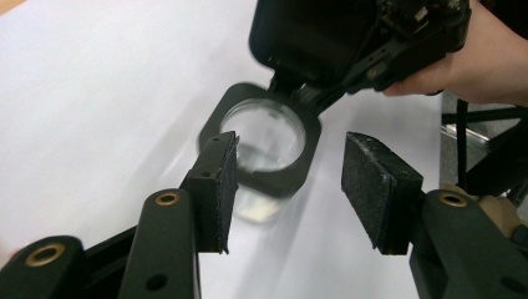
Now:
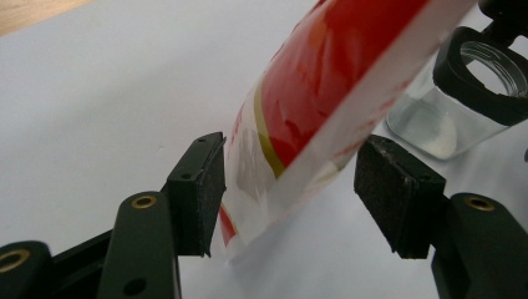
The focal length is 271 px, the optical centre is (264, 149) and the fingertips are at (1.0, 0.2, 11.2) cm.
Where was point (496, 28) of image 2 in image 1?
[278, 80]
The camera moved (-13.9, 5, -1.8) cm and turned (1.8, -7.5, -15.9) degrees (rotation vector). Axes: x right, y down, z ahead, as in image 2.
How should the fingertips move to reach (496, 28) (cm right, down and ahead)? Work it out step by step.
In image 1: (278, 80)
Lens distortion: small
Corrected for the turn = (278, 80) rotated by (-1.8, 7.5, 15.9) degrees = (331, 99)
Shift in x = 331 - 496 = -165 px
Pixels from centre = 331 - 264 = 67 px
Depth = (focal length · move right - pixels from centre · move ahead) / shift = (271 · (-13.9) - 67 · (-1.8)) / (-165) = (-3766.9 - (-120.6)) / (-165) = -3646.3 / (-165) = 22.1 cm
Right of the camera ≈ 19.1 cm
Down from the camera ≈ -10.0 cm
Offset = (right, down, depth) - fingertips = (19.1, -10.0, 22.1) - (1.0, 0.2, 11.2) = (18.1, -10.2, 10.9) cm
Between the fingers? no
